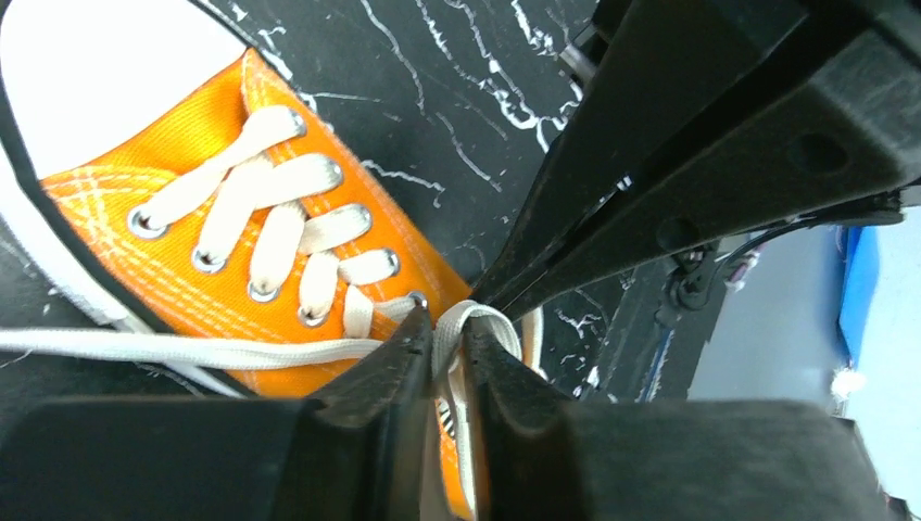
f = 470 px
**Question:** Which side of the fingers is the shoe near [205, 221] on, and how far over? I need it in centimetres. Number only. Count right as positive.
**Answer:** -6.3

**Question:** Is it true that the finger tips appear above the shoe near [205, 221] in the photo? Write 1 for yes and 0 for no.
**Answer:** 0

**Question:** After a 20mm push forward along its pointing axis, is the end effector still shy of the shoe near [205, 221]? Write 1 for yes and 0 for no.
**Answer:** 0

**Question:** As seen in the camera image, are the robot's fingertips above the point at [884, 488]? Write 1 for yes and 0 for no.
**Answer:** 1

